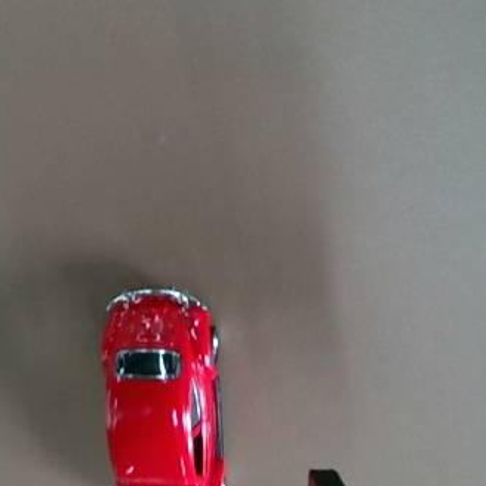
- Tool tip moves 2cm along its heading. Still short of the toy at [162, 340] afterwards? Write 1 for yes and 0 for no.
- 1
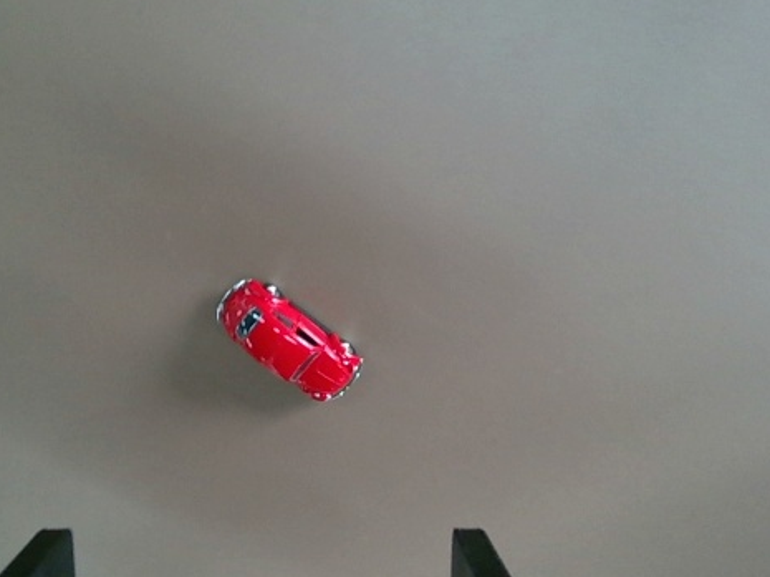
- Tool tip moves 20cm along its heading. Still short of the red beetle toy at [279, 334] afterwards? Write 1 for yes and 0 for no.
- 1
